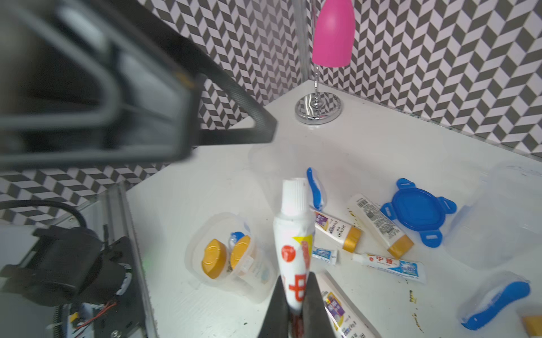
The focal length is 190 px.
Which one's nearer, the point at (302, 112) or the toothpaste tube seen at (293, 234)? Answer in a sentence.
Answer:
Of the point at (302, 112) and the toothpaste tube seen at (293, 234), the lower depth value goes to the toothpaste tube seen at (293, 234).
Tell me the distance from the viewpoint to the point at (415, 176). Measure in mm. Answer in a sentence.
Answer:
From where the picture was taken, the point at (415, 176) is about 398mm away.
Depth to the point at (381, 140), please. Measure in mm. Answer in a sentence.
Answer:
In camera coordinates, the point at (381, 140) has a depth of 479mm.
